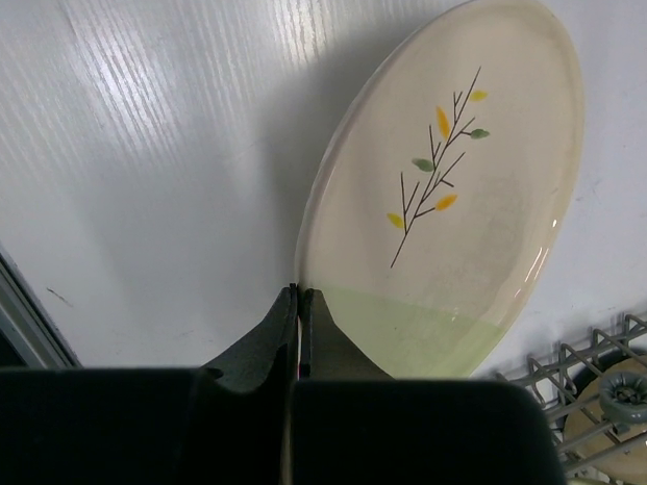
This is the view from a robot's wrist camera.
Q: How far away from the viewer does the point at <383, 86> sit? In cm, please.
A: The depth is 15.6 centimeters.
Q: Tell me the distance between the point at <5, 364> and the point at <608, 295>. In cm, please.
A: ~41.8 centimeters
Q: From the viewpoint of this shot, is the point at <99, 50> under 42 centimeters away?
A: yes
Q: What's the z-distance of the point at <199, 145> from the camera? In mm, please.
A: 212 millimeters, roughly.
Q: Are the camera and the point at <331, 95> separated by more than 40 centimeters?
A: no
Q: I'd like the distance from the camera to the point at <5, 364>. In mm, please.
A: About 232 millimeters.
